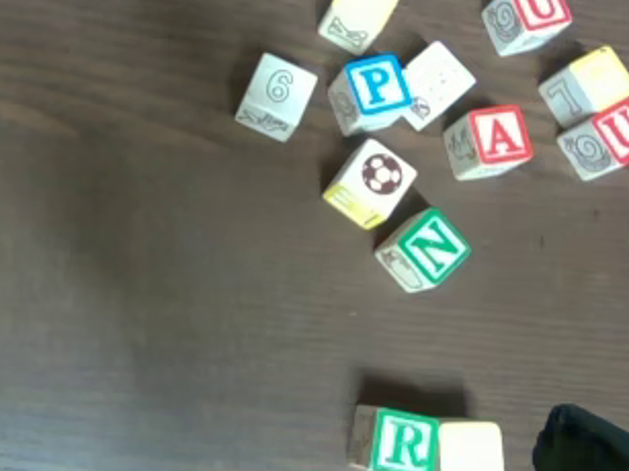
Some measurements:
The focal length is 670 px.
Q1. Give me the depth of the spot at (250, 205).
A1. 34.6cm

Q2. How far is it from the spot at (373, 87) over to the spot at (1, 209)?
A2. 19.7cm

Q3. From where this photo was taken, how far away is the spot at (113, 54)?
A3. 34.1cm

